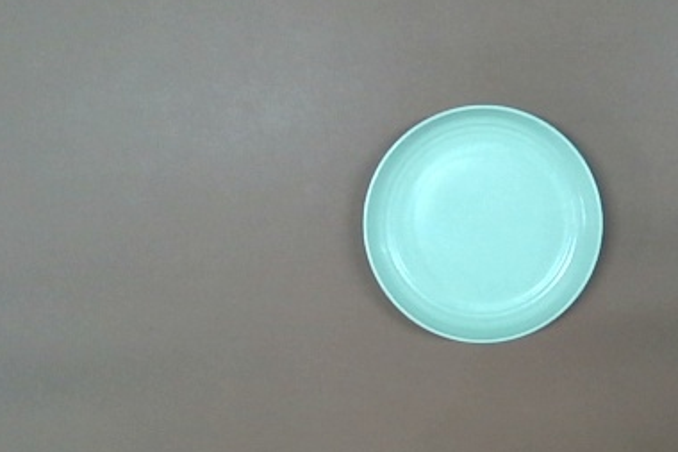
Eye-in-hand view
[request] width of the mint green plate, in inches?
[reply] Close to 7.8 inches.
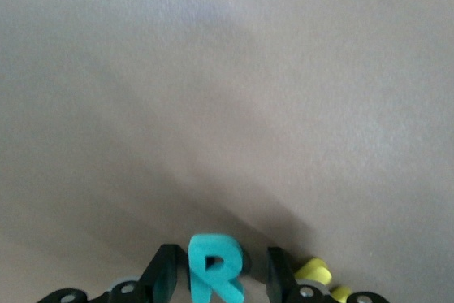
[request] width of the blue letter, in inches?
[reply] Close to 0.9 inches.
